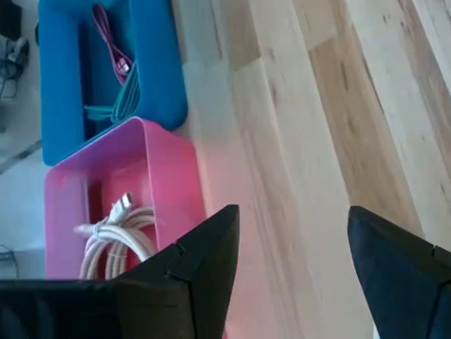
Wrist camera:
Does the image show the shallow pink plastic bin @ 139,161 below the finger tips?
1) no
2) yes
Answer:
1)
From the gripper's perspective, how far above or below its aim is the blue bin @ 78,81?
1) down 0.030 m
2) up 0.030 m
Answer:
2)
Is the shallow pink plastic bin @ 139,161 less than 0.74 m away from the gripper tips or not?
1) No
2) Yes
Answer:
2)
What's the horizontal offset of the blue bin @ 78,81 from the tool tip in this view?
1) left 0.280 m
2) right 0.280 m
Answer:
1)
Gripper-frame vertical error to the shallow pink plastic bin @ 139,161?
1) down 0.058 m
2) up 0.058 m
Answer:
1)
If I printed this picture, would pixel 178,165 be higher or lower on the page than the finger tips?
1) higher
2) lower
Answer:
1)
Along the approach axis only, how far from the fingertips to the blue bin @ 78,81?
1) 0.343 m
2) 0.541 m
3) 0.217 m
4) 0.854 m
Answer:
1)
